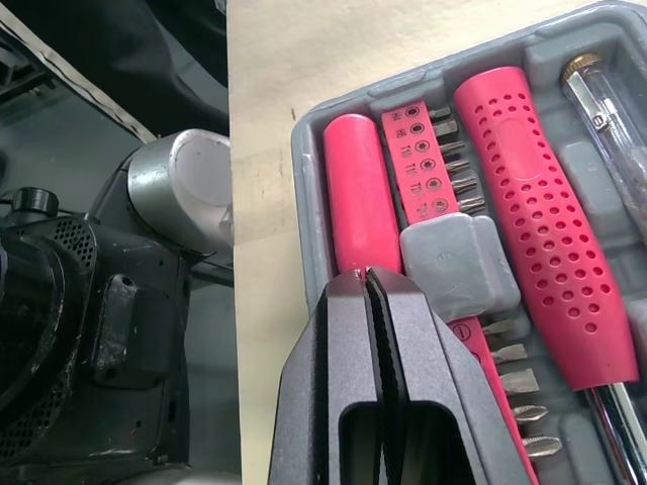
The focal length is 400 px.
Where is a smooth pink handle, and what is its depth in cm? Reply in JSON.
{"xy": [569, 288], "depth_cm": 10.1}
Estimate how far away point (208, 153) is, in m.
0.289
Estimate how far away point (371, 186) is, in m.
0.129
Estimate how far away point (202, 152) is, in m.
0.286
